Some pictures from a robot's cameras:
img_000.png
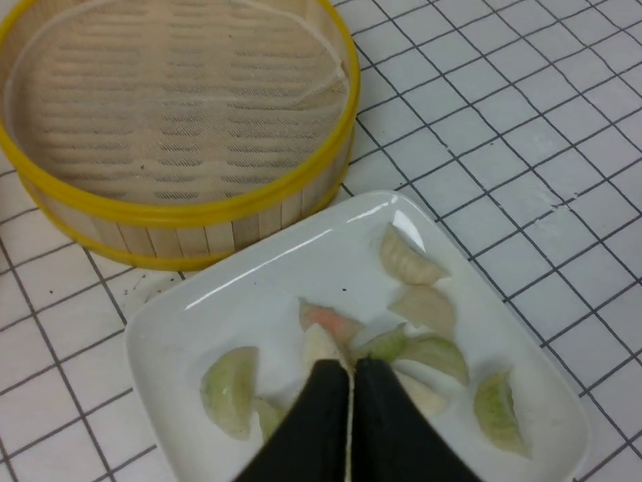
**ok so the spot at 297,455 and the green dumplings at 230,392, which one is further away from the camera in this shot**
green dumplings at 230,392

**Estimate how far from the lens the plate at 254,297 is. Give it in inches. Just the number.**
16.1

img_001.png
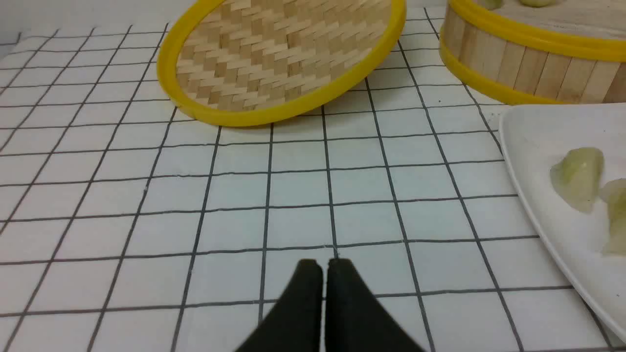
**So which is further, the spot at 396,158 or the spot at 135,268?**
spot at 396,158

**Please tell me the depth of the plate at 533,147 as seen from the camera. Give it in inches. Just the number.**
13.4

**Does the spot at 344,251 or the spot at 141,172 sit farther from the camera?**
spot at 141,172

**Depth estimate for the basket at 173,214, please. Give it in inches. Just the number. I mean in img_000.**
14.6

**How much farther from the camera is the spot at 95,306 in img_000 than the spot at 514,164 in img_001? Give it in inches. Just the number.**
3.6

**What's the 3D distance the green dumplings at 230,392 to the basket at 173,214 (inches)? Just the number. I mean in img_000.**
4.3

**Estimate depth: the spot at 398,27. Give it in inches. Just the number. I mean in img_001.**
14.7

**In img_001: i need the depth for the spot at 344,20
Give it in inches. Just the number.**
16.7

